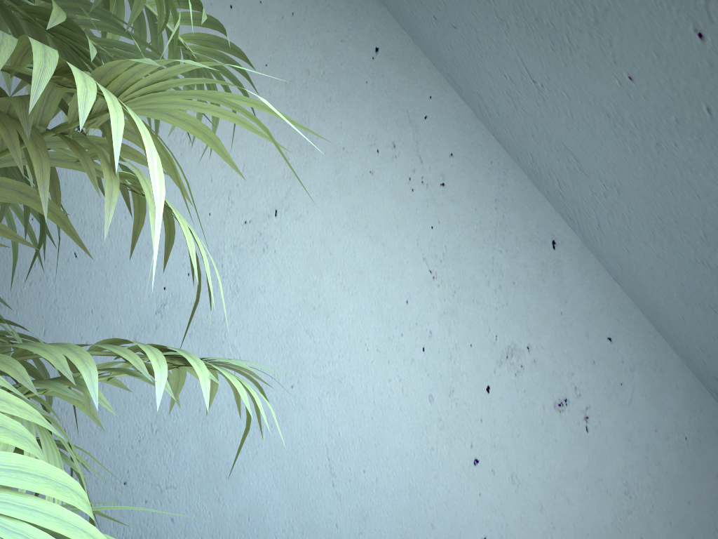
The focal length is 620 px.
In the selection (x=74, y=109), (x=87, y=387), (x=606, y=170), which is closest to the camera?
(x=74, y=109)

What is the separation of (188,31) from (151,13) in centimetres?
80

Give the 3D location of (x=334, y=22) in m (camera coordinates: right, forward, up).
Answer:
(-0.06, 1.47, 0.58)

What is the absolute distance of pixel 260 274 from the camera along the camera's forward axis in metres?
1.42

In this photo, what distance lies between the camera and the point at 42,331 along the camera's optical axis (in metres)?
1.39

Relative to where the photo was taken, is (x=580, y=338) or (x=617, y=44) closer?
(x=617, y=44)

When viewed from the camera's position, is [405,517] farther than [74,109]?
Yes

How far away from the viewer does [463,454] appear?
142 cm

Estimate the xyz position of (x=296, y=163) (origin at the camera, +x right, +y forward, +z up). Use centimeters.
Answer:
(-14, 144, 25)

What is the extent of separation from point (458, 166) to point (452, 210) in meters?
0.11

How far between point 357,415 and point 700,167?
33.7 inches

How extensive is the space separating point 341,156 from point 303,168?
9cm

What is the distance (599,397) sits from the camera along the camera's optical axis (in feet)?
4.73

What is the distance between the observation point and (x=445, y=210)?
1.45 m

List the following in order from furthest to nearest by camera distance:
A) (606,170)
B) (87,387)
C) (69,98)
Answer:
(606,170) > (69,98) > (87,387)

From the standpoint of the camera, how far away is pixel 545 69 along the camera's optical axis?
3.59 ft

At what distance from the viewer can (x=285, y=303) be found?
1422mm

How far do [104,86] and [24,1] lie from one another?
9.0 inches

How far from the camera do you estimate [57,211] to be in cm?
43

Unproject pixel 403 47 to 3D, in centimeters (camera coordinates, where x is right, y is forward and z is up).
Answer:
(11, 147, 53)

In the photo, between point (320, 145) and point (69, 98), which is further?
point (320, 145)

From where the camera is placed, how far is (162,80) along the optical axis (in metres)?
0.37

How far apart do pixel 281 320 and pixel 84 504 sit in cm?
112
